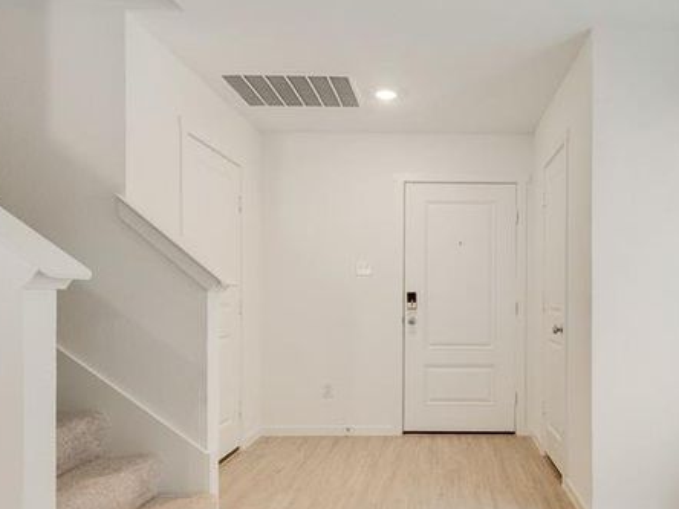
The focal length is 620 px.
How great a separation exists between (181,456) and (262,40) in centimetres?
200

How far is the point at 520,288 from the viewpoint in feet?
15.1

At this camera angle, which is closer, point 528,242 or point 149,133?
point 149,133

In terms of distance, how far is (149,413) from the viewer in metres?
2.90

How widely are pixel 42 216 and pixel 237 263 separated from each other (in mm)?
1511

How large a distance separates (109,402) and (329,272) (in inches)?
86.7

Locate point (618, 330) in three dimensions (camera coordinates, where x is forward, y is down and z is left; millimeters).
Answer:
(2647, 352, -1289)

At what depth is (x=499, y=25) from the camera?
2784 millimetres

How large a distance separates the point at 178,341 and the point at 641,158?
7.44 feet

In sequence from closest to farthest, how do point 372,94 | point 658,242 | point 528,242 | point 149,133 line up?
point 658,242, point 149,133, point 372,94, point 528,242

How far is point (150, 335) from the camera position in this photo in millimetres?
2950

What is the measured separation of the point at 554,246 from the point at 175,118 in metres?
2.31

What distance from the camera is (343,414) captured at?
4758mm

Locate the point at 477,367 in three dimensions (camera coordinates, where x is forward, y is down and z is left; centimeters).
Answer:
(464, 89, -109)

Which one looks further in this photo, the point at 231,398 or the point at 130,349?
the point at 231,398

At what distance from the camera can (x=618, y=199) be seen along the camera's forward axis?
268 centimetres

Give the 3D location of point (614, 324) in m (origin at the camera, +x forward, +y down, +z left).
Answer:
(2.65, 0.32, -1.27)

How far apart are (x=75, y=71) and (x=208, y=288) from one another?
1.17 m

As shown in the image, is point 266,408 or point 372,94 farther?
point 266,408

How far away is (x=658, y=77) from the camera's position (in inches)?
106

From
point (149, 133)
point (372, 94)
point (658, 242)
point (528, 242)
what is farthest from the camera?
point (528, 242)

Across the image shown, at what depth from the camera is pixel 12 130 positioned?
3121 mm

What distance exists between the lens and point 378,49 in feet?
10.4
